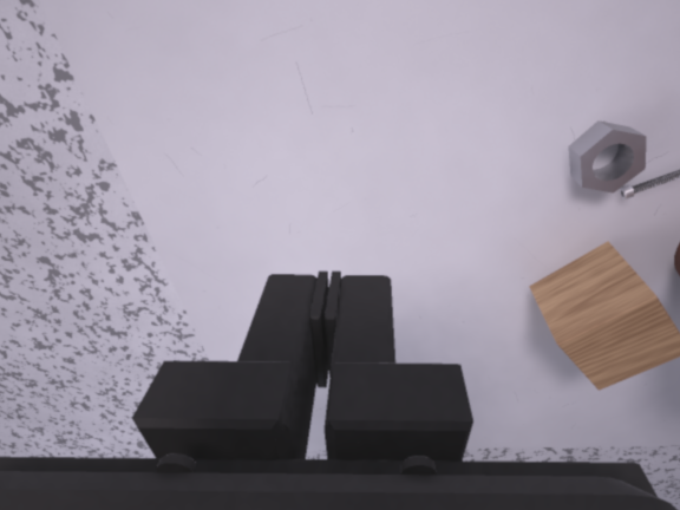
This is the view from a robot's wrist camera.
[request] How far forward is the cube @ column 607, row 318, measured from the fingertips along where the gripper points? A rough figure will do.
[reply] Around 0.05 m to go.
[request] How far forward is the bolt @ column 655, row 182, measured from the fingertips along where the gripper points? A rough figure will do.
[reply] Around 0.09 m to go.
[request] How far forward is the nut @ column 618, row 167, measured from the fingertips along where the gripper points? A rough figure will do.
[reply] Around 0.09 m to go.
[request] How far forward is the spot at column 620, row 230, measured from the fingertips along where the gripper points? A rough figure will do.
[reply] Around 0.10 m to go.
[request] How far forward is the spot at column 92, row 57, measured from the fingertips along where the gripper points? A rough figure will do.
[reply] Around 0.10 m to go.
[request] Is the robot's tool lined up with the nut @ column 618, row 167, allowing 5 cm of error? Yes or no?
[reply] No
